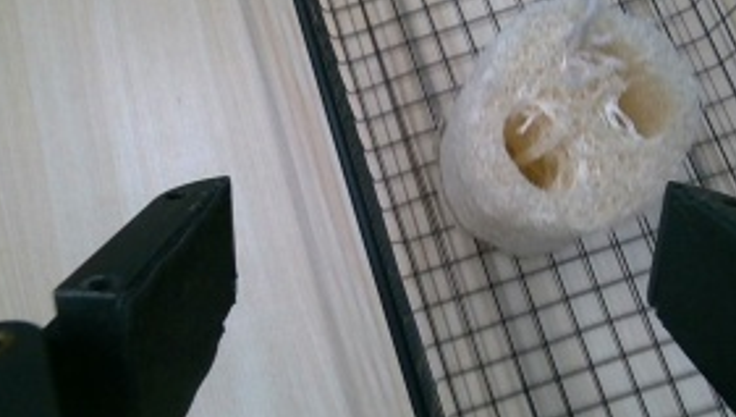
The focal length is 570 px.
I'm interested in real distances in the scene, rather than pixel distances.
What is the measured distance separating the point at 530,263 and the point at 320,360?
8.9 cm

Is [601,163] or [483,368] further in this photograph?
[483,368]

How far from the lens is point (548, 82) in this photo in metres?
0.142

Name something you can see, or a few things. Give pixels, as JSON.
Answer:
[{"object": "black wire basket", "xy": [347, 156]}]

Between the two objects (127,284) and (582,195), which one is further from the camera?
(582,195)

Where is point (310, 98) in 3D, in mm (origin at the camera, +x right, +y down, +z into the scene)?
(-24, -47, 240)

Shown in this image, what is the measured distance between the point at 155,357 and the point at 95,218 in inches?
7.62

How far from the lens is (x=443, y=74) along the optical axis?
0.768ft

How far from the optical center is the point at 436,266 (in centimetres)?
22.2

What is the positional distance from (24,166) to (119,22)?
76 millimetres

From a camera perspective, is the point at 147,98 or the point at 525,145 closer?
the point at 525,145

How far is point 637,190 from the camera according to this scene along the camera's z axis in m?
0.145

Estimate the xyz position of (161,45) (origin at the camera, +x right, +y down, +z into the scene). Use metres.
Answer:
(-0.092, -0.073, 0.252)

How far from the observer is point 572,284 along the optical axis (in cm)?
21.6

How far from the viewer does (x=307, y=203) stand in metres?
0.234

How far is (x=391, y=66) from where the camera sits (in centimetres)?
23.7

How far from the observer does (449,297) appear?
221 millimetres

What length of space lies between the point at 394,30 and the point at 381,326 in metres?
0.123
